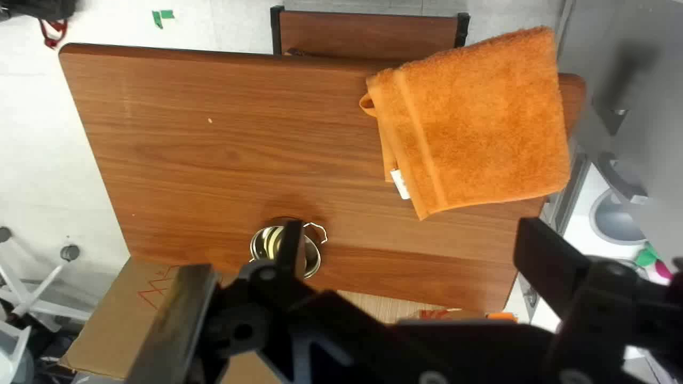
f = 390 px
Input: Estimate depth: the spot at pixel column 250, row 42.
Output: 113.8 cm
Input: How far is the spot at pixel column 236, row 254 beyond the table @ column 213, row 160 as seen from the camera?
Output: 9.0 cm
Input: Please determine how far apart the spot at pixel column 250, row 42 and the pot @ column 315, row 264 are.
Output: 83.6 cm
Input: For this image, is the pot @ column 315, row 264 less than 27 cm away from the camera? Write 1 for yes and 0 for no.
Output: 0
Input: How far into the scene is the spot at pixel column 141, row 196, counting from the camera?
Output: 56.9 cm
Input: What's the camera's distance to the spot at pixel column 665, row 239?
Output: 43.2 cm
